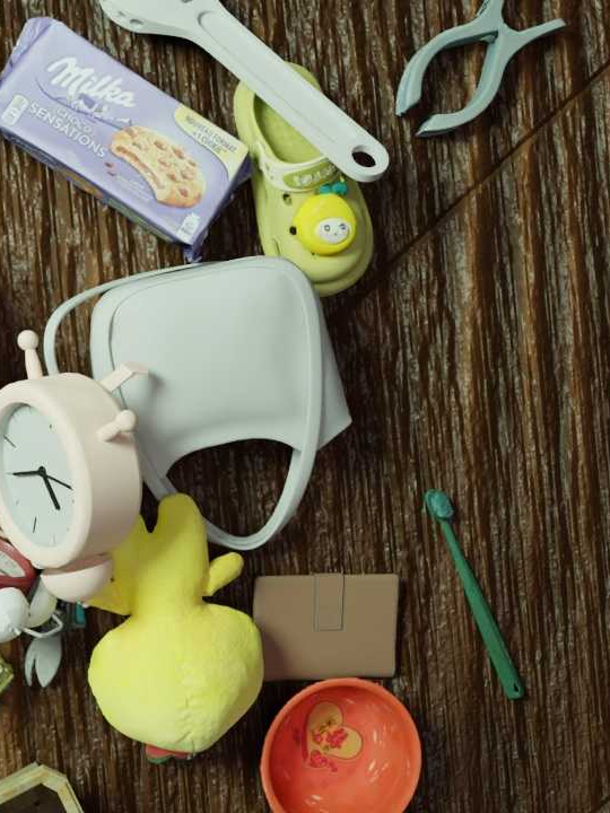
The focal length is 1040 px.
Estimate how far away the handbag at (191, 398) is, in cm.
79.6
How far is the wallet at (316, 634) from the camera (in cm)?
83.8
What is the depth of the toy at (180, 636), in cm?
77.5
